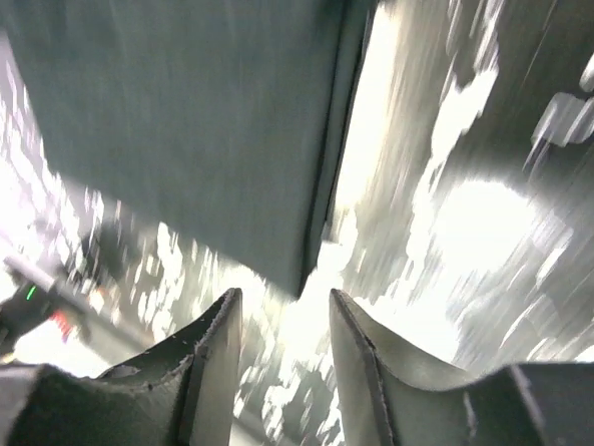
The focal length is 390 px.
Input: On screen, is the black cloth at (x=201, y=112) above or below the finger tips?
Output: Above
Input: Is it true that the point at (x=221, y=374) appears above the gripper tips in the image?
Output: No
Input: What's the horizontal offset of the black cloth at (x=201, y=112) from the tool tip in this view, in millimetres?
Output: 50 mm left
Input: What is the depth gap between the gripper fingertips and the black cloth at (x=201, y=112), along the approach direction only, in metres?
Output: Approx. 0.129 m
